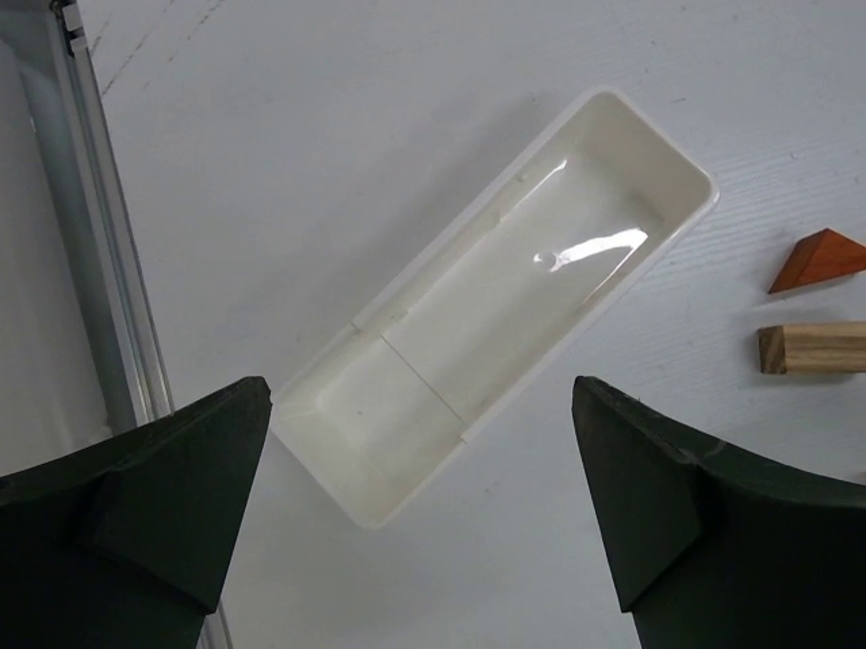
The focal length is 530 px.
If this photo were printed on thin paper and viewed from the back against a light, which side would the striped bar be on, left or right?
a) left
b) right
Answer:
a
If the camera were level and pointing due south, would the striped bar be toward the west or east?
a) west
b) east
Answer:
a
